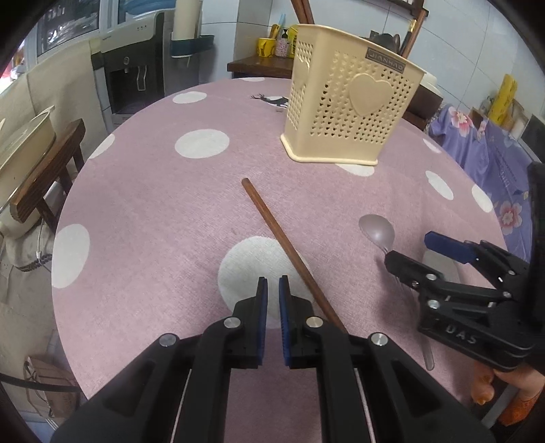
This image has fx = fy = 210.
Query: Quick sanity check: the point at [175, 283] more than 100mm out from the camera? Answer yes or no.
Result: yes
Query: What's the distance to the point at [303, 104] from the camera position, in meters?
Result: 0.176m
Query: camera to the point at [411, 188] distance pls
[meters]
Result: 0.241m
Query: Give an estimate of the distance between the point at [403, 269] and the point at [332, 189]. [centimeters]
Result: 11.2cm
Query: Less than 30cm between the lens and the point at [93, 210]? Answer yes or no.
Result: yes
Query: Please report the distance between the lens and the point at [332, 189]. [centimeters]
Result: 20.9cm
